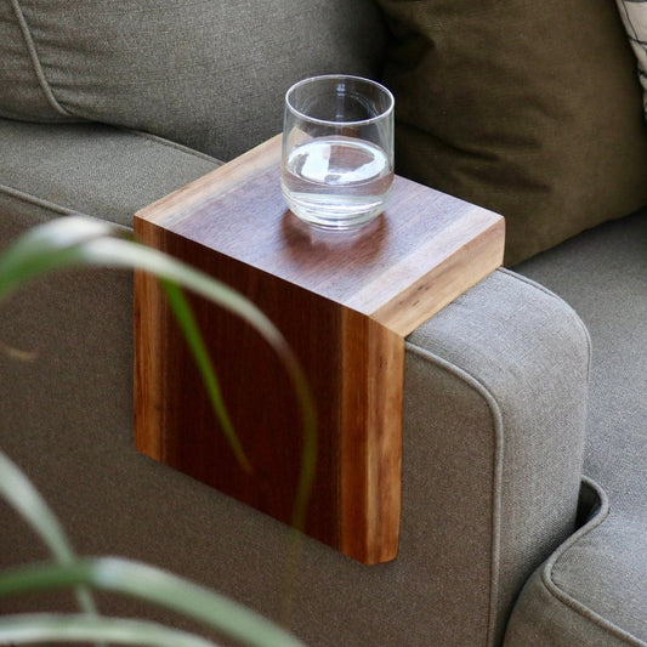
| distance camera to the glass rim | 1.27 metres |
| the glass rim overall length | 0.07 metres |
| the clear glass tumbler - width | 0.08 metres |
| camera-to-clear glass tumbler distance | 1.23 metres |
